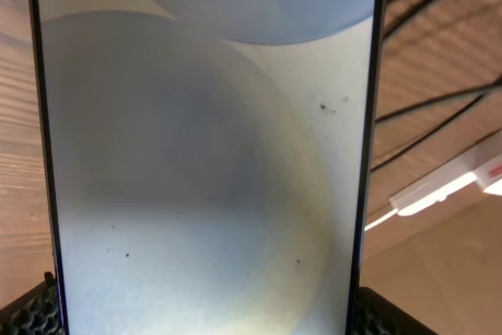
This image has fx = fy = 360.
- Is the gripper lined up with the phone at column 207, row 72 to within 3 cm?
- Nope
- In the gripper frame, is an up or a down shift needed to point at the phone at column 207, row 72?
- Up
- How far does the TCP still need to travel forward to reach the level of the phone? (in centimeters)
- 0.7 cm
